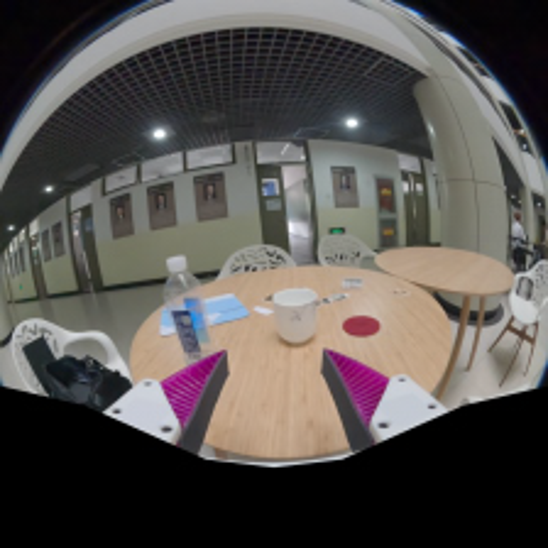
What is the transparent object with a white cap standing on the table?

A plastic bottle

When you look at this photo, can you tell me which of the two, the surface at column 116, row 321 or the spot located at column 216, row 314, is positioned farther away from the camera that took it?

the surface at column 116, row 321

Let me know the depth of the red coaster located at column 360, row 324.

46 cm

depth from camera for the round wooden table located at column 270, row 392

29 cm

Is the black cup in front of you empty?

The cup is white, not black.

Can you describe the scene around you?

I'm facing a wooden table in an indoor hallway, with several items on it and patterned white chairs around it. Framed pictures hang along the wall behind, and the dark ceiling has a grid pattern. Another wooden table stands to the right near a thick column.

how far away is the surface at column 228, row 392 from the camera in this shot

30 cm

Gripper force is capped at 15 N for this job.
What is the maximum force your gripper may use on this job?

My gripper force is capped at 15 N.

